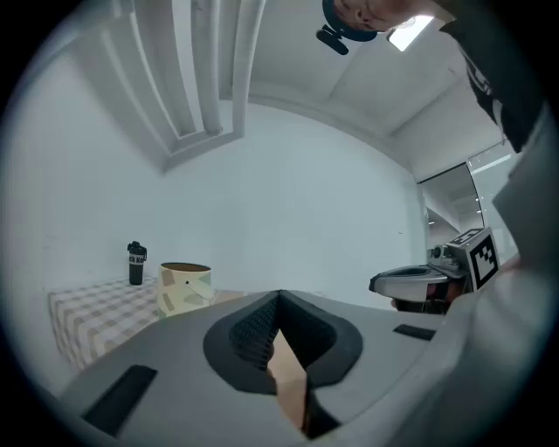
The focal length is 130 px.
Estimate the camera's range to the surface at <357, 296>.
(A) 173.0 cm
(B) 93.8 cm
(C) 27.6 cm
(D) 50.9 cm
B
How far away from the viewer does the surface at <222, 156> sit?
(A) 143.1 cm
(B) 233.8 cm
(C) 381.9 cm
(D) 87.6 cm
D
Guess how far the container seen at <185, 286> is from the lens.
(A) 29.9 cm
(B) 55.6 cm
A
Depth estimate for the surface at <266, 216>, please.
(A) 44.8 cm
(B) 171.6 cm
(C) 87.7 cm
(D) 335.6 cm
C
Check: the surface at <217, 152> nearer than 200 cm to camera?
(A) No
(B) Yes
B
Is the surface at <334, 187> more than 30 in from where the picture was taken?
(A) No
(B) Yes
B
